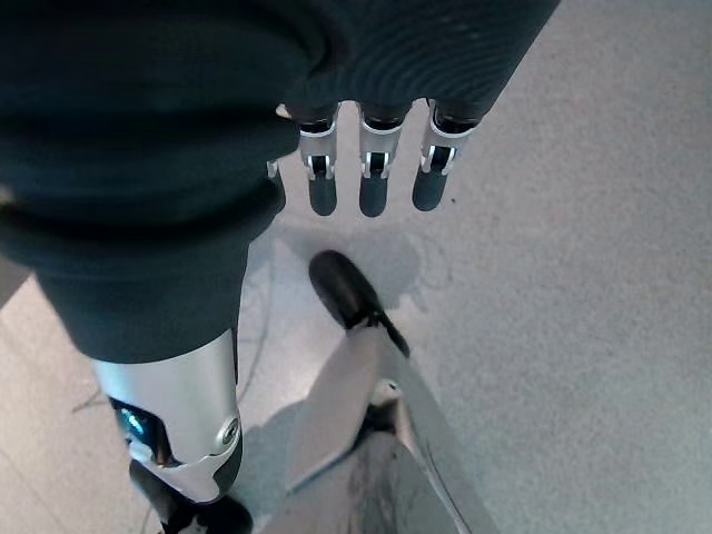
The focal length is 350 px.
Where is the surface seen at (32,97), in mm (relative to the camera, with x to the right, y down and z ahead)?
(-40, -24, 46)

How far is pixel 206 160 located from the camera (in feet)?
0.190

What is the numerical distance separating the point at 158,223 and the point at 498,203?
0.510 meters

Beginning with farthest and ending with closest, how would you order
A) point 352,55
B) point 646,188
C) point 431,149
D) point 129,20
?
point 646,188, point 431,149, point 352,55, point 129,20

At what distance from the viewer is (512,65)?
0.083 metres

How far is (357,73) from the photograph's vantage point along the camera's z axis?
78 mm

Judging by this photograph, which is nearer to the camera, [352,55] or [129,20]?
[129,20]

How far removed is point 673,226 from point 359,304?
424mm

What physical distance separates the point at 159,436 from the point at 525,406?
1.646ft

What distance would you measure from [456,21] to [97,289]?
8.4 cm

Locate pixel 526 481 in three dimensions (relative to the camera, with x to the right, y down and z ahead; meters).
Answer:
(0.252, 0.266, 0.472)

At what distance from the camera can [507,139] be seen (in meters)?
0.493

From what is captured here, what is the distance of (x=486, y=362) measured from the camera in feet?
1.595

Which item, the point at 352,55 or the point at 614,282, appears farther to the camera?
the point at 614,282

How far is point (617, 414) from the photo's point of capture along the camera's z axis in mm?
463

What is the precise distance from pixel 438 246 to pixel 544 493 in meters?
0.359

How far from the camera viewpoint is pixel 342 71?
77mm

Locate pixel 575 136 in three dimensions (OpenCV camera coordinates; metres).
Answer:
(0.322, -0.198, 0.479)

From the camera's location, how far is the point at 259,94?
0.061m

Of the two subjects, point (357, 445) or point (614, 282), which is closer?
point (357, 445)

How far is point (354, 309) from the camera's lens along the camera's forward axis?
0.478m

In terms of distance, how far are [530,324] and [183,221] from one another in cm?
51.3

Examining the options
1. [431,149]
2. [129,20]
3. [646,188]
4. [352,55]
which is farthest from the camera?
[646,188]
